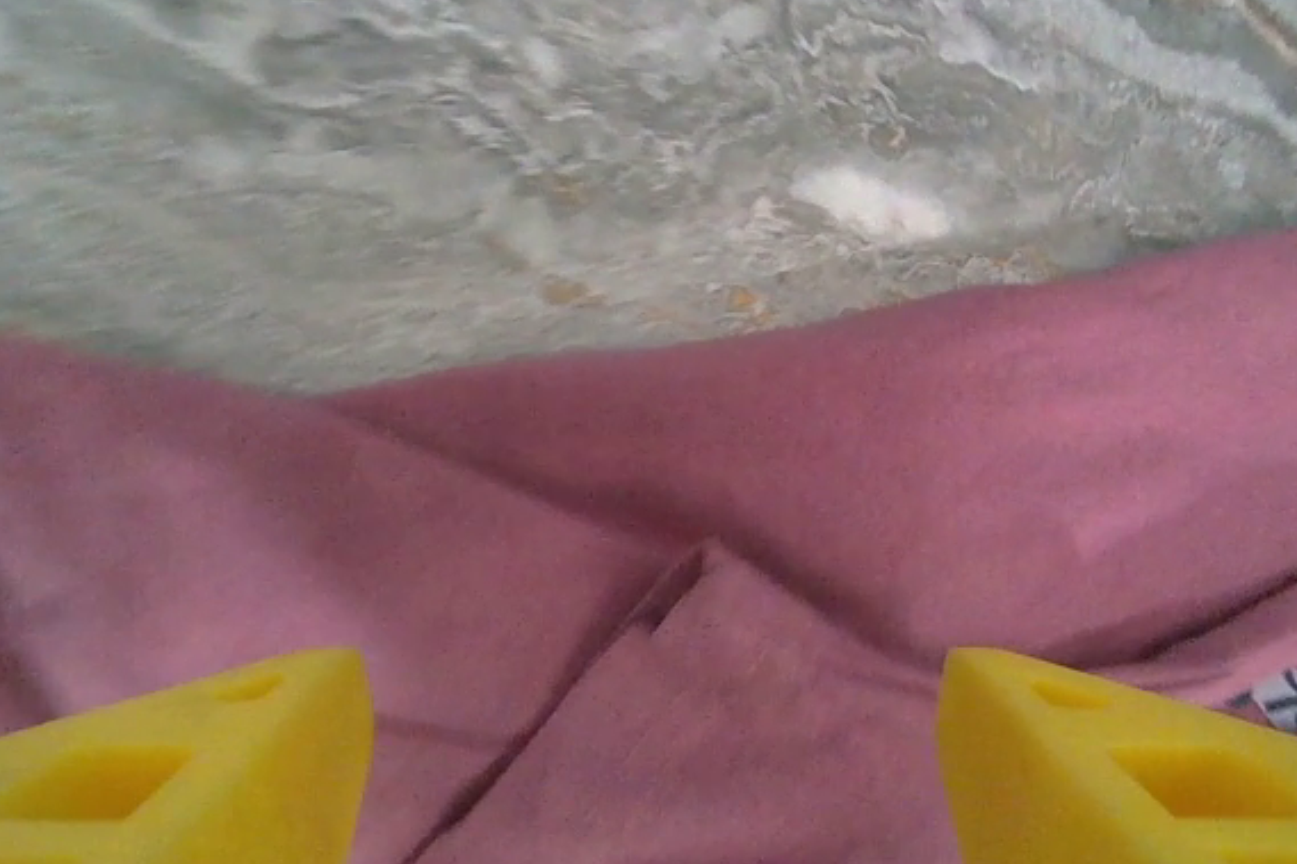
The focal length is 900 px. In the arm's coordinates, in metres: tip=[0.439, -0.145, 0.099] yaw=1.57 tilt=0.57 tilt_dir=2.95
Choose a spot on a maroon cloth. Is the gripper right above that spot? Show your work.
Maroon cloth: at (657, 591)
Going straight down, the gripper lands at: (606, 601)
Error right in the picture ≈ 0.010 m
Error up in the picture ≈ 0.002 m
Picture right, in the arm's axes = (cos(yaw), sin(yaw)) = (cos(1.57), sin(1.57)) = (0.001, 1.000)
Picture up, in the arm's axes = (-sin(yaw), cos(yaw)) = (-1.000, 0.001)
Move = error right · picture right + error up · picture up = 0.010 · (0.001, 1.000) + 0.002 · (-1.000, 0.001) = (-0.002, 0.010) m
Target = tip + move = (0.439, -0.145) + (-0.002, 0.010) = (0.437, -0.135) m
Length of the move = √((-0.002)² + 0.010²) = 0.010 m
Lined up (within 0.02 m)? 0.010 < 0.02, so yes
